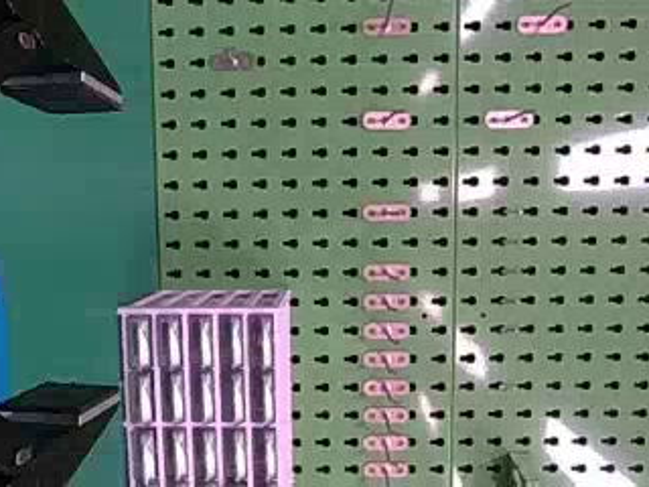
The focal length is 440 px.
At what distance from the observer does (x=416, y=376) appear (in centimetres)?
74.7

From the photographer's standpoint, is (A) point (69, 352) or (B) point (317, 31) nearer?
(A) point (69, 352)

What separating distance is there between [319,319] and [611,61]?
2.073ft

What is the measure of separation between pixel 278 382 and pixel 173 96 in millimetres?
496

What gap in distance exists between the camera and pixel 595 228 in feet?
2.382

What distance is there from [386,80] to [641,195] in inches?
18.17

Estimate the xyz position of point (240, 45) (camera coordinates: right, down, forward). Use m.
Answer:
(-0.137, -0.321, 0.709)

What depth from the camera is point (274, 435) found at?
59.9cm

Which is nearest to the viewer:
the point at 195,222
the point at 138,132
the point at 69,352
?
the point at 69,352

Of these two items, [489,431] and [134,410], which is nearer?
[134,410]

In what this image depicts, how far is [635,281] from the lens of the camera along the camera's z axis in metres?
0.732

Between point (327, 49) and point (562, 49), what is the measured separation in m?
0.377

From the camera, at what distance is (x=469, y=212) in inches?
29.88

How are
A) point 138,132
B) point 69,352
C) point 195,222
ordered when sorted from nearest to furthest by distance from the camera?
point 69,352 → point 138,132 → point 195,222

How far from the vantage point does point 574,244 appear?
0.728 meters

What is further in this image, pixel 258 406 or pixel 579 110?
pixel 579 110

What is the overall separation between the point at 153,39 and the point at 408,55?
419mm

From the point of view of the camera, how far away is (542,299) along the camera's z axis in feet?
2.413

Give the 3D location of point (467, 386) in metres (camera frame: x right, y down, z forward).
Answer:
(0.253, 0.253, 0.774)

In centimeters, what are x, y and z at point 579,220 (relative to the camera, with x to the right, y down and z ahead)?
(42.1, -3.8, 72.5)

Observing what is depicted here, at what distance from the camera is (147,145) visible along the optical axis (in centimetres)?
69.7

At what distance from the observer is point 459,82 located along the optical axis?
710 millimetres

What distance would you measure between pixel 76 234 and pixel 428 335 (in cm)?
56.7
